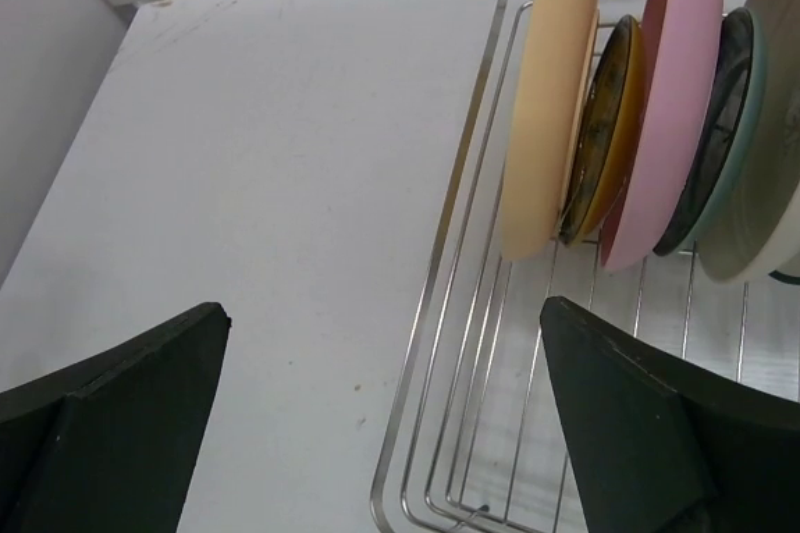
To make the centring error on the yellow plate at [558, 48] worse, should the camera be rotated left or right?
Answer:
left
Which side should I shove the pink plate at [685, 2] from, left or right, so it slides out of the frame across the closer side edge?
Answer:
left
